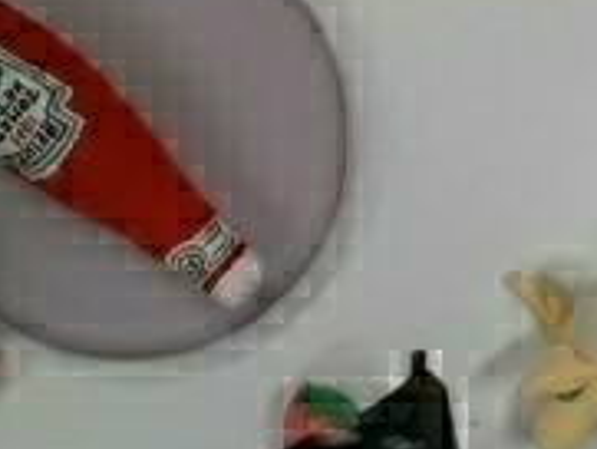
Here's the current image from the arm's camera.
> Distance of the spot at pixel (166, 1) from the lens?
Close to 58.0 centimeters.
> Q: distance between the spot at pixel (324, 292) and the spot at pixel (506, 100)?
Just about 15.2 centimeters.
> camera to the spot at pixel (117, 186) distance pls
Roughly 53.8 centimeters from the viewpoint.
